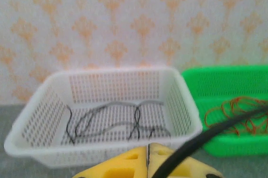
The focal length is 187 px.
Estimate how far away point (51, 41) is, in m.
0.466
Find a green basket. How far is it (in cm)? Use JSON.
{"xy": [236, 146], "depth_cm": 36.0}
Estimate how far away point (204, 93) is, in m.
0.561
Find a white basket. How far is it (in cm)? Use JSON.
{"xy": [184, 108], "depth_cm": 40.9}
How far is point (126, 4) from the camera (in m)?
0.434
